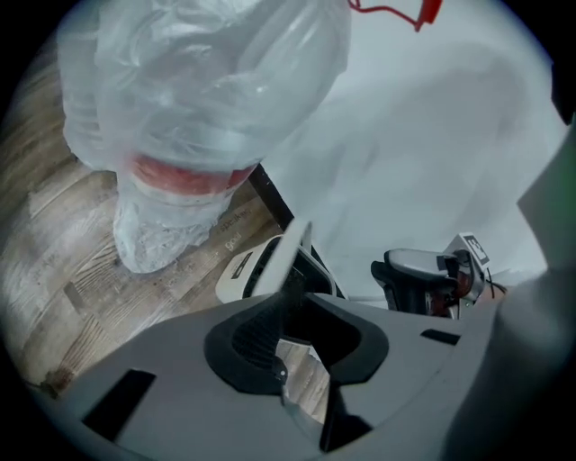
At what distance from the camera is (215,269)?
32.6cm

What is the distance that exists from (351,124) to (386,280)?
0.32m

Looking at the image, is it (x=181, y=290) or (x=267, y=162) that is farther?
(x=267, y=162)

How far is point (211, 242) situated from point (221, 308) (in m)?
0.31

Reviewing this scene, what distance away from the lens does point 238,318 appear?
0.06 m

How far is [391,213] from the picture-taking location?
0.31 m

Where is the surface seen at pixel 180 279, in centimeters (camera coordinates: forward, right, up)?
(26.5, -26.2, -12.1)

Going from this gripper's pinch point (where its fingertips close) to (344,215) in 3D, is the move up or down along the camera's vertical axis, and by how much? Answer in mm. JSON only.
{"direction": "up", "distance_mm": 94}

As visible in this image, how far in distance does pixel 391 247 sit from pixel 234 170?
0.45 metres

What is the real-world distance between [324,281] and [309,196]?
9.72 inches

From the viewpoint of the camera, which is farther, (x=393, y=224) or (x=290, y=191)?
(x=290, y=191)

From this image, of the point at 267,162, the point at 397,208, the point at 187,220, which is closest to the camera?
the point at 187,220

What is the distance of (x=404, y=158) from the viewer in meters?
0.23

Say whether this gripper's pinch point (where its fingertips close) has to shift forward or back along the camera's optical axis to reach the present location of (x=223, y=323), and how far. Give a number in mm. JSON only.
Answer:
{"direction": "back", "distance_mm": 54}

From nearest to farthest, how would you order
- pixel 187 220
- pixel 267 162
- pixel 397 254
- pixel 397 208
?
pixel 397 254 → pixel 187 220 → pixel 397 208 → pixel 267 162

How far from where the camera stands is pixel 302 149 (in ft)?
1.10

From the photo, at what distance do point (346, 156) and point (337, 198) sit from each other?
116 millimetres

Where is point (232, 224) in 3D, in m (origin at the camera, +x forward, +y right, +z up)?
(0.387, -0.168, 0.014)

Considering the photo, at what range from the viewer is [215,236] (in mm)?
345

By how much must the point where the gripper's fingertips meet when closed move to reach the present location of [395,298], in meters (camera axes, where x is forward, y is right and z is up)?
(0.030, 0.131, -0.037)

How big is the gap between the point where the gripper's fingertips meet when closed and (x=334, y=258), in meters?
0.41

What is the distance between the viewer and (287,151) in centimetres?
35.5

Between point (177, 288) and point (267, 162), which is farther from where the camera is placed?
point (267, 162)

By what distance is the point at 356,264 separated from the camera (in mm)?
452

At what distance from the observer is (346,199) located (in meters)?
0.35

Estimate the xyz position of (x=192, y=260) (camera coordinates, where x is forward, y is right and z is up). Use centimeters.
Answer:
(29.3, -24.2, -7.8)

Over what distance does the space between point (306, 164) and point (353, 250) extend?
1.027 ft
